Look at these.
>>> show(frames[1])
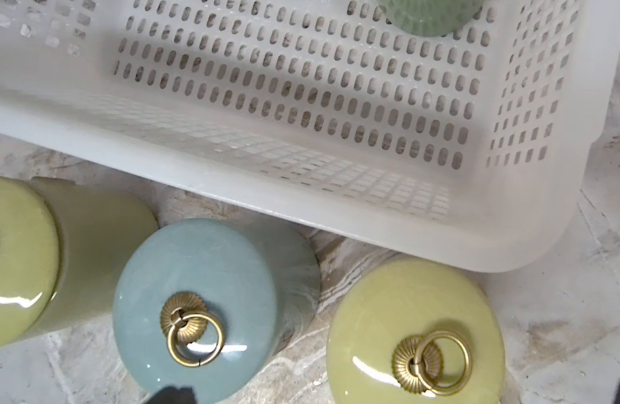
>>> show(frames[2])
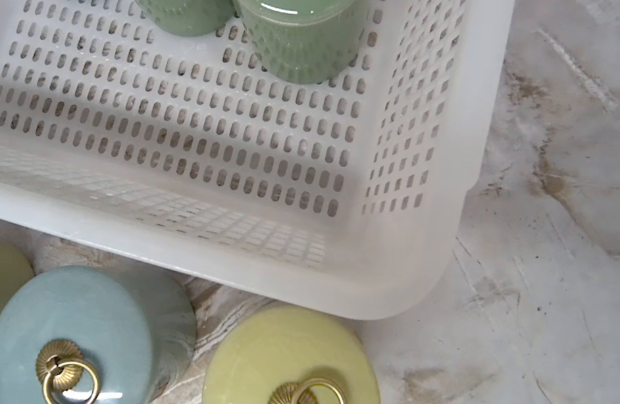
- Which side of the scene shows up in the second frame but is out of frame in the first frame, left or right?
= right
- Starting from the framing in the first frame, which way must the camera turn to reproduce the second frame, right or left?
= right
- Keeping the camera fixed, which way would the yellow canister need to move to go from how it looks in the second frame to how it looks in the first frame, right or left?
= right
